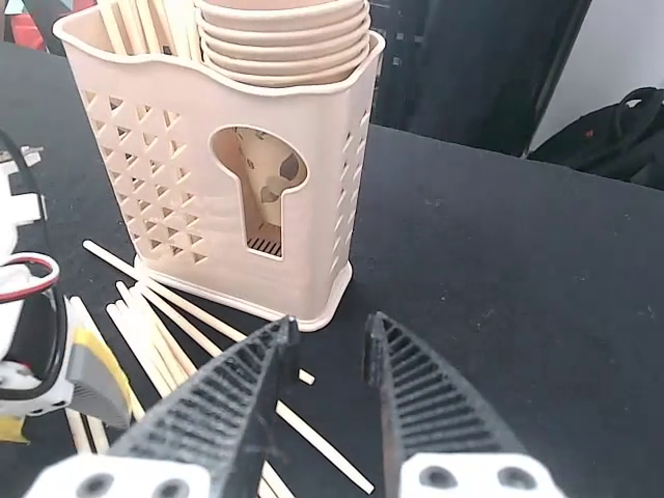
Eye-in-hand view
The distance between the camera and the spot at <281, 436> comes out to 245 mm.
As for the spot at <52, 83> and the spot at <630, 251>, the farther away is the spot at <52, 83>.
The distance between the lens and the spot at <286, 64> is 187 mm.
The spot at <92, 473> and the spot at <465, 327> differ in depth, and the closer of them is the spot at <92, 473>.
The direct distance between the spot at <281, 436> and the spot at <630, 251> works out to 296 mm.
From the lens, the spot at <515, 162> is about 447 mm away.
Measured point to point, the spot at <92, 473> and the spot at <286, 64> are 157 mm apart.
